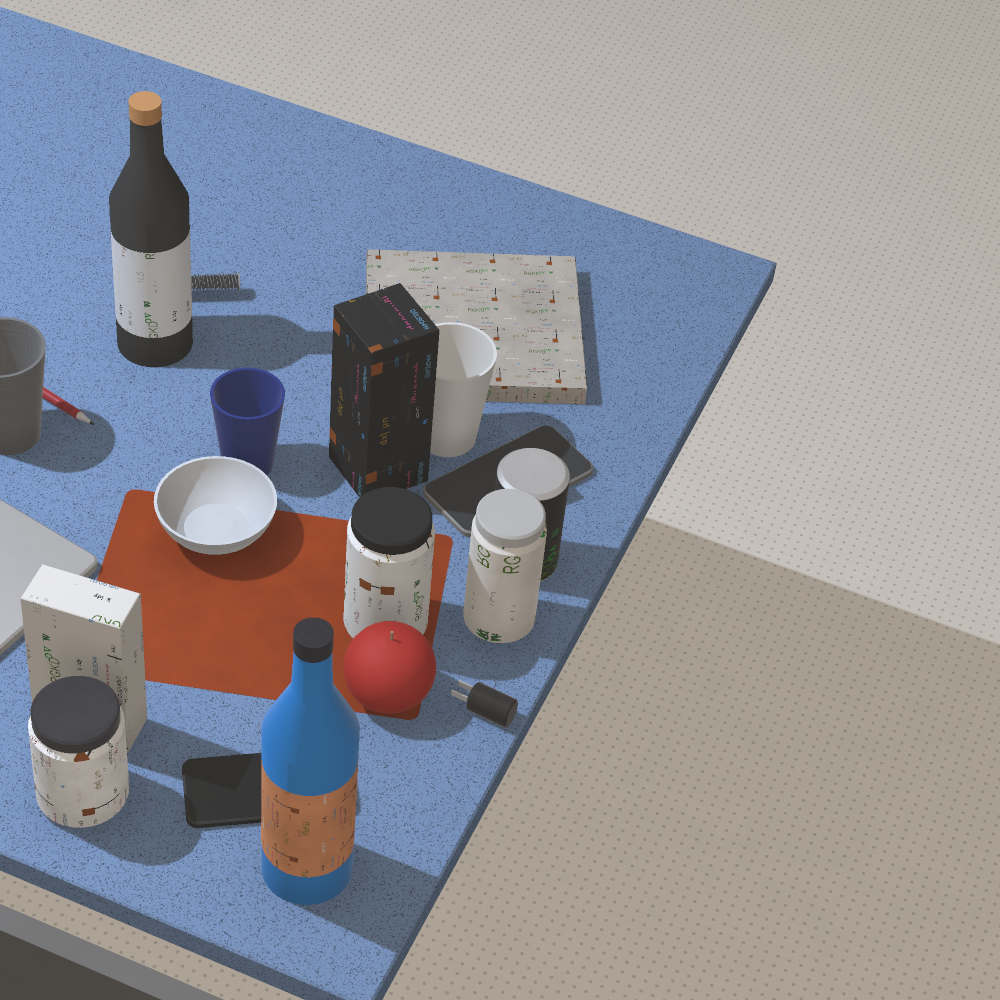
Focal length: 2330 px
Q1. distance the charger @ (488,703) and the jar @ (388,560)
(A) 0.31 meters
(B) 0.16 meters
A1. B

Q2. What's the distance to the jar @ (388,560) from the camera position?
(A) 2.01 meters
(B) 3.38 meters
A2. A

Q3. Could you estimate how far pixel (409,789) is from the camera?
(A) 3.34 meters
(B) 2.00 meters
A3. B

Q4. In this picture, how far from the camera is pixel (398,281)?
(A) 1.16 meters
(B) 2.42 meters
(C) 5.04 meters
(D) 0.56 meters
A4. B

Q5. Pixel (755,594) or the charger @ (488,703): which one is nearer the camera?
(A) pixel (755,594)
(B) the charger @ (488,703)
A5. B

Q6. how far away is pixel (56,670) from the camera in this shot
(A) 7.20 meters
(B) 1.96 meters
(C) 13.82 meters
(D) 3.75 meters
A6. B

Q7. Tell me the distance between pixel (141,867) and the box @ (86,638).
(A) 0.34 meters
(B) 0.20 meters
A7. B

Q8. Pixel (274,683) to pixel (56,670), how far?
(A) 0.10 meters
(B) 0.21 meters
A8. B

